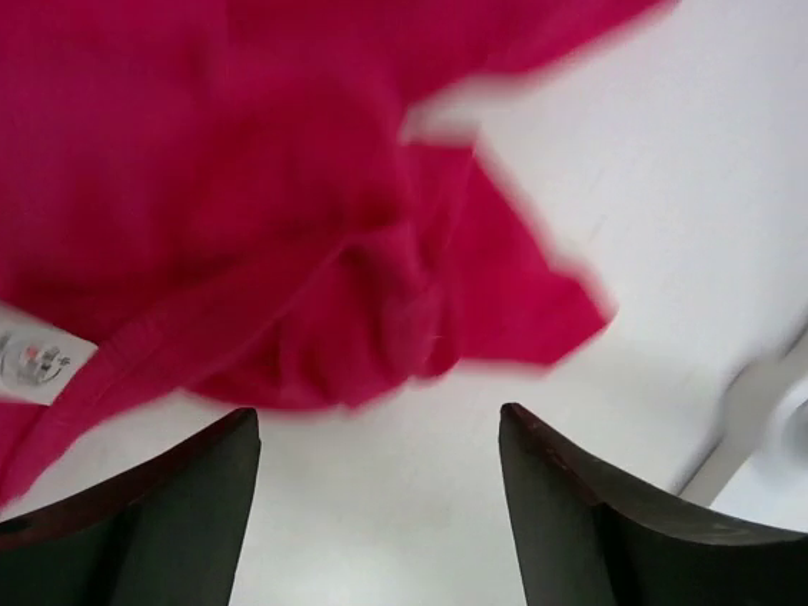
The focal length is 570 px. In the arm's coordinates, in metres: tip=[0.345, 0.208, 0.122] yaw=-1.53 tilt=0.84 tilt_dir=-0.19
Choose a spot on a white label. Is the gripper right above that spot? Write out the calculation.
White label: at (0, 355)
Going straight down, the gripper lands at: (342, 385)
Error right in the picture ≈ -0.114 m
Error up in the picture ≈ 0.016 m
Picture right, in the arm's axes = (cos(yaw), sin(yaw)) = (cos(-1.53), sin(-1.53)) = (0.041, -0.999)
Picture up, in the arm's axes = (-sin(yaw), cos(yaw)) = (0.999, 0.041)
Move = error right × picture right + error up × picture up = -0.114 × (0.041, -0.999) + 0.016 × (0.999, 0.041) = (0.011, 0.115) m
Goal = tip + move = (0.345, 0.208) + (0.011, 0.115) = (0.356, 0.323) m
Length of the move = √(0.011² + 0.115²) = 0.116 m
Lined up (within 0.02 m)? 0.116 ≥ 0.02, so no
